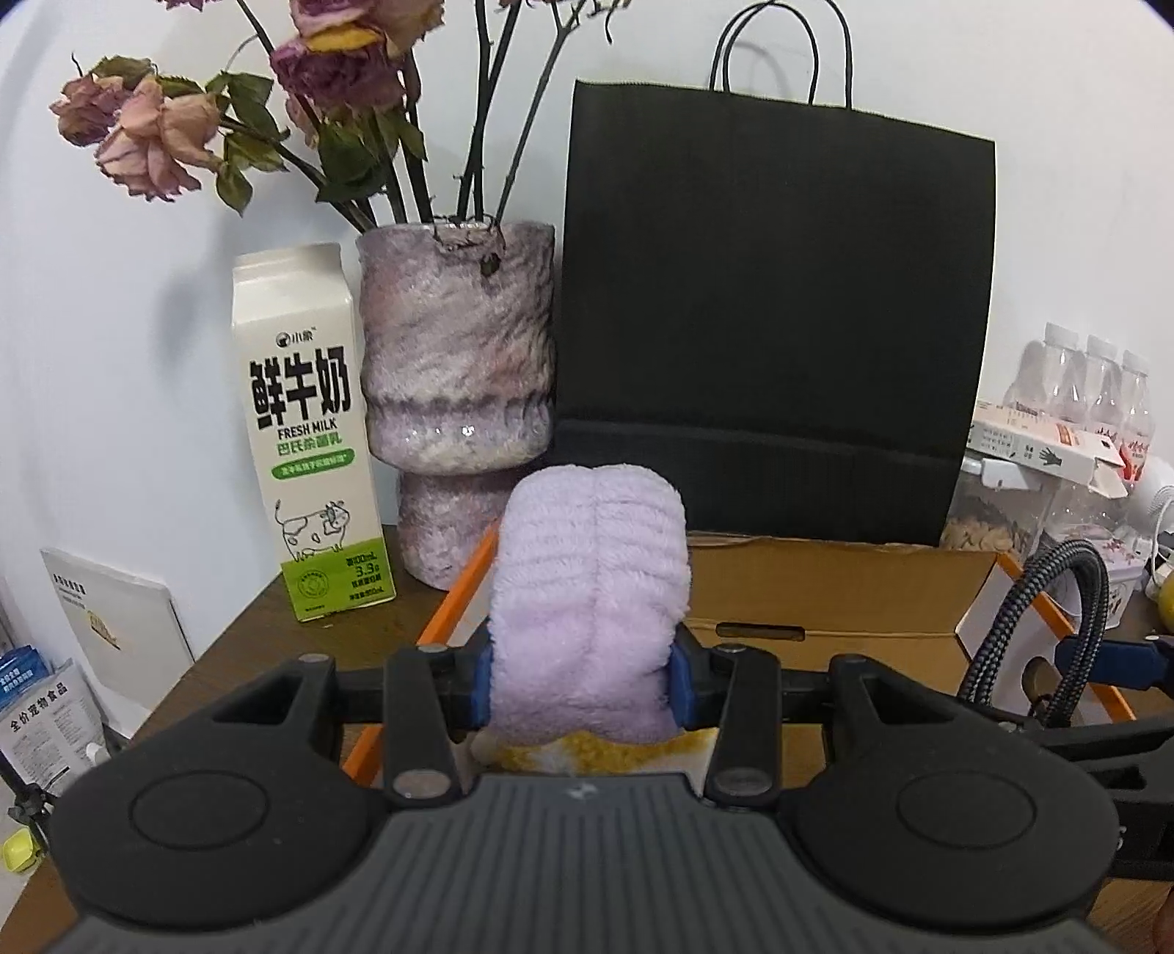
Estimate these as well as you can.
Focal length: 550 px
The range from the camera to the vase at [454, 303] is 28 centimeters.
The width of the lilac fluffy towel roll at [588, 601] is 5 centimeters.
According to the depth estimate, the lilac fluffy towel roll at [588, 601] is 12 centimeters from the camera.
